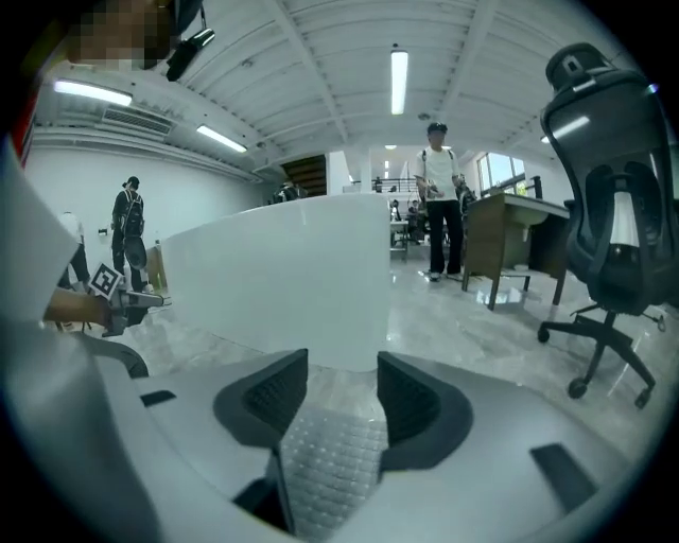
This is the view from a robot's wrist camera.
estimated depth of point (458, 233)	1.61 metres
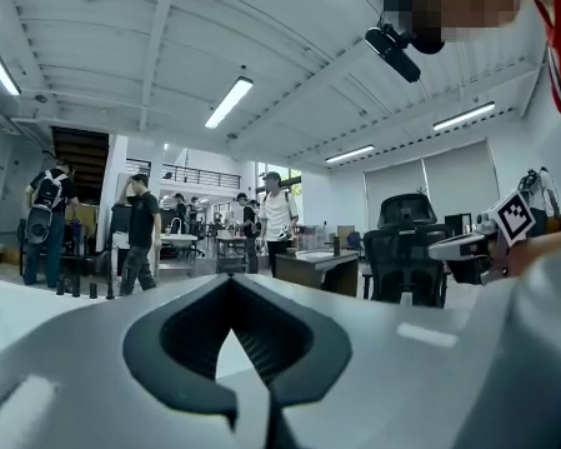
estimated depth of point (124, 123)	2.33 metres
